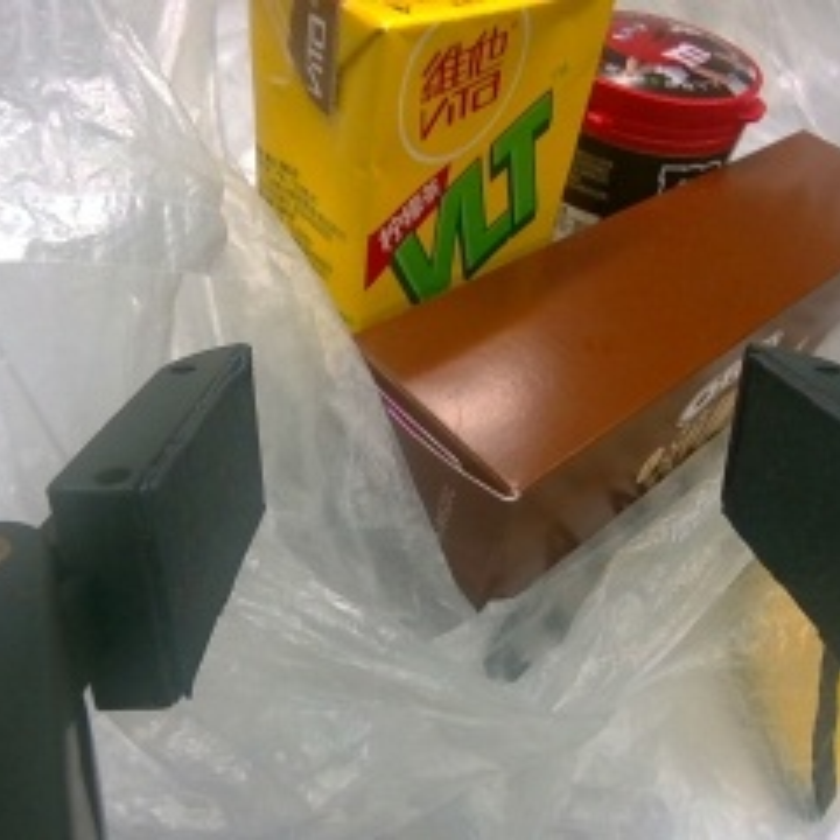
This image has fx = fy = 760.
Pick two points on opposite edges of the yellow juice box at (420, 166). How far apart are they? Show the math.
True size: about 7.2 cm
Endpoints: (257, 166), (568, 166)
Size in pixels = 568 - 257 = 311 px
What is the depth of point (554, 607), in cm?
14.6
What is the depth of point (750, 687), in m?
0.16
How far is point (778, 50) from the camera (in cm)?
28.6
